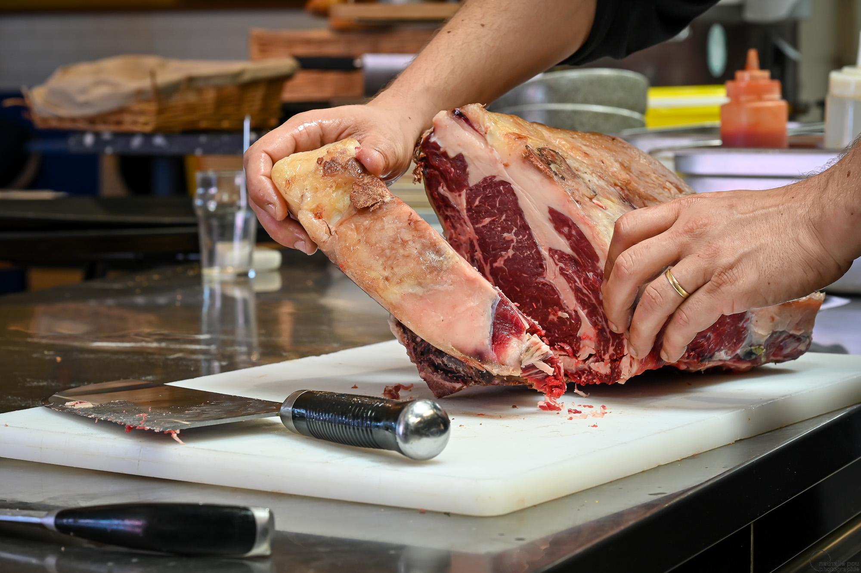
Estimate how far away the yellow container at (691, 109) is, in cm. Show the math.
Edge pixels: (647, 104), (726, 101)
Physical size ≈ 37.5 cm
Apparent size = sqrt((726 - 647)^2 + (104 - 101)^2) = 79 px
Focal length ≈ 1020 px
Distance from the camera = focal length * physical size / apparent size = 1020 * 37.5 / 79 = 484.2 cm
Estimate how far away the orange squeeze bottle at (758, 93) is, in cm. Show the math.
Edge pixels: (753, 48), (753, 147)
Physical size ≈ 24.5 cm
Apparent size = 147 - 48 = 99 px
Distance from the camera = focal length * physical size / apparent size = 1020 * 24.5 / 99 = 252.4 cm
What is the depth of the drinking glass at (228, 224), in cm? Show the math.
Edge pixels: (219, 171), (233, 278)
Physical size ≈ 30.3 cm
Apparent size = sqrt((233 - 219)^2 + (278 - 171)^2) = 108 px
Distance from the camera = focal length * physical size / apparent size = 1020 * 30.3 / 108 = 286.2 cm
